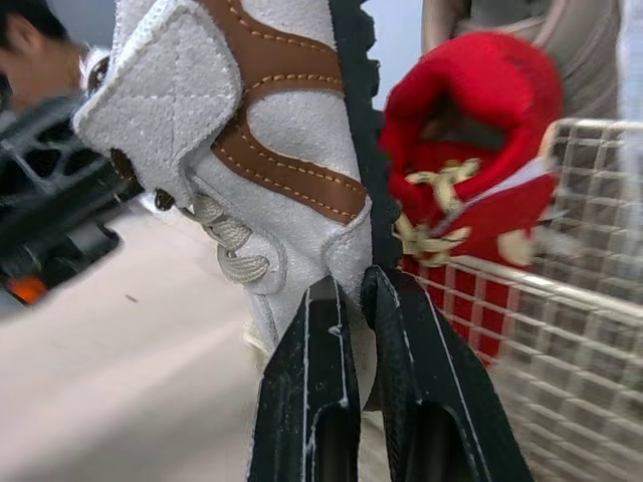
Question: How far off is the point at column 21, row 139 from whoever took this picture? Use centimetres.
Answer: Roughly 12.2cm.

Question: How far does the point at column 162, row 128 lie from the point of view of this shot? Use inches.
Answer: Close to 3.2in.

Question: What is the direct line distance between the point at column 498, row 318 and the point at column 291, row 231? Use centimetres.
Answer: Close to 11.0cm.

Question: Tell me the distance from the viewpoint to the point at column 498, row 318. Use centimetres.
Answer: Approximately 16.0cm.

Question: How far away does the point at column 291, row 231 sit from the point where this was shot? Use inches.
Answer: The camera is 3.7in from the point at column 291, row 231.

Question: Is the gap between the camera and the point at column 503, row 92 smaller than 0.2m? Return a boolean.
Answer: true

